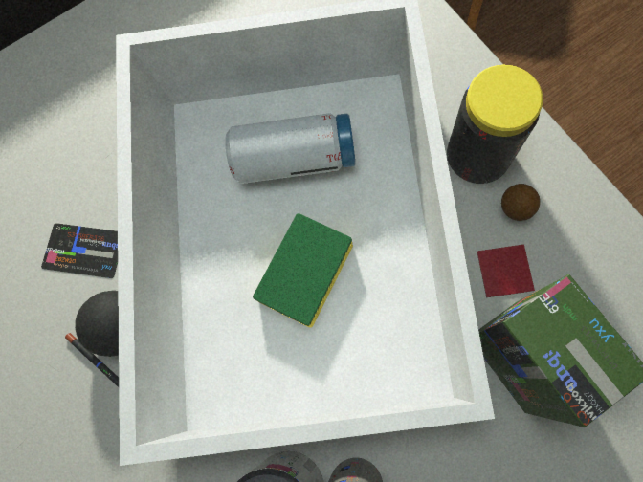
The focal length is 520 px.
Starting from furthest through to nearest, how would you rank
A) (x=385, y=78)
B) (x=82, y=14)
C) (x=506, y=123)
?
1. (x=82, y=14)
2. (x=385, y=78)
3. (x=506, y=123)

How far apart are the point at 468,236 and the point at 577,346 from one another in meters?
0.207

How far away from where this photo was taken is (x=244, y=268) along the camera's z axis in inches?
22.71

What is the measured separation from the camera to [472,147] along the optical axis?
1.642 ft

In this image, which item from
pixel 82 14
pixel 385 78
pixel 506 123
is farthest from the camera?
pixel 82 14

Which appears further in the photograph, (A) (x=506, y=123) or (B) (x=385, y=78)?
(B) (x=385, y=78)

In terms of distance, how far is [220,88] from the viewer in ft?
2.011

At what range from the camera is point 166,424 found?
491mm

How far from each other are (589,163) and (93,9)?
64.2cm

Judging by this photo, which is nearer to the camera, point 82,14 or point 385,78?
point 385,78

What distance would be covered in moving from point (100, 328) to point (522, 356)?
0.385m

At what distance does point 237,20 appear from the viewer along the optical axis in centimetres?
52.0

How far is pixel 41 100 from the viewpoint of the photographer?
66.0 cm

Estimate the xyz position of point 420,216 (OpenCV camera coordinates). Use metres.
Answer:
(0.110, -0.027, 0.571)

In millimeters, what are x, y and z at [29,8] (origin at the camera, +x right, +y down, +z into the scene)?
(-388, -311, 717)

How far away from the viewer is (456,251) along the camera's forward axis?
1.443 feet

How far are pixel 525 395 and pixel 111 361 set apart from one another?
422 millimetres

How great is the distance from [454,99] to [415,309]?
252 mm

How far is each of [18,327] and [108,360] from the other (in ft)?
0.363

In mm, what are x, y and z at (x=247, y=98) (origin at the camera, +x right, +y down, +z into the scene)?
(-88, -170, 630)

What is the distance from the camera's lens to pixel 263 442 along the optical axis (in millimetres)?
417

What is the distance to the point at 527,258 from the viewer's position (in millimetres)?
550

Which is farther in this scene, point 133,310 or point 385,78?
point 385,78
